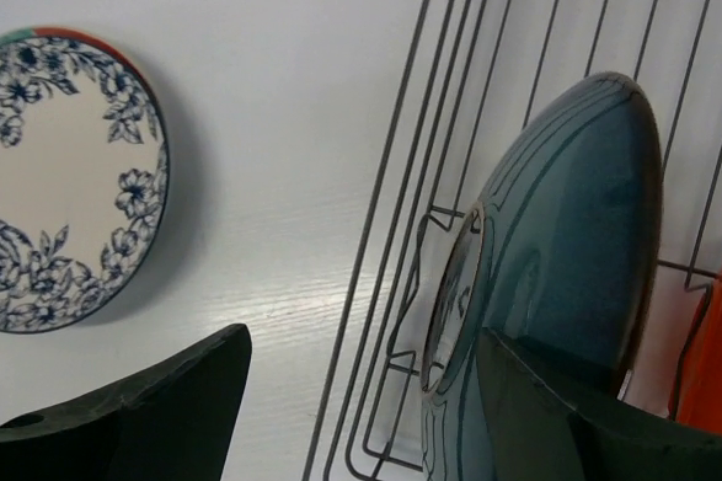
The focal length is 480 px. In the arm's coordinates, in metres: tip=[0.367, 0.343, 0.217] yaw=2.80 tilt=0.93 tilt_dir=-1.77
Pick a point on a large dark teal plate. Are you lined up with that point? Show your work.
Large dark teal plate: at (550, 268)
Going straight down, the gripper lands at: (423, 316)
Error right in the picture: about 0.054 m
Error up in the picture: about 0.020 m
Picture right, in the arm's axes = (cos(yaw), sin(yaw)) = (cos(2.80), sin(2.80)) = (-0.942, 0.335)
Picture up, in the arm's axes = (-sin(yaw), cos(yaw)) = (-0.335, -0.942)
Move = error right * picture right + error up * picture up = 0.054 * (-0.942, 0.335) + 0.020 * (-0.335, -0.942) = (-0.058, -0.001) m
New position = tip + move = (0.367, 0.343) + (-0.058, -0.001) = (0.309, 0.342) m
Length of the move = sqrt((-0.058)^2 + (-0.001)^2) = 0.058 m
Lined up (within 0.02 m)? 0.058 >= 0.02, so no
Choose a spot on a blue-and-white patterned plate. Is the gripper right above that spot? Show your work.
Blue-and-white patterned plate: at (71, 160)
Going straight down, the gripper lands at: (423, 316)
Error right in the picture: about -0.257 m
Error up in the picture: about 0.113 m
Picture right, in the arm's axes = (cos(yaw), sin(yaw)) = (cos(2.80), sin(2.80)) = (-0.942, 0.335)
Picture up, in the arm's axes = (-sin(yaw), cos(yaw)) = (-0.335, -0.942)
Move = error right * picture right + error up * picture up = -0.257 * (-0.942, 0.335) + 0.113 * (-0.335, -0.942) = (0.204, -0.193) m
New position = tip + move = (0.367, 0.343) + (0.204, -0.193) = (0.571, 0.150) m
Length of the move = sqrt(0.204^2 + (-0.193)^2) = 0.281 m
Lined up (within 0.02 m)? 0.281 >= 0.02, so no
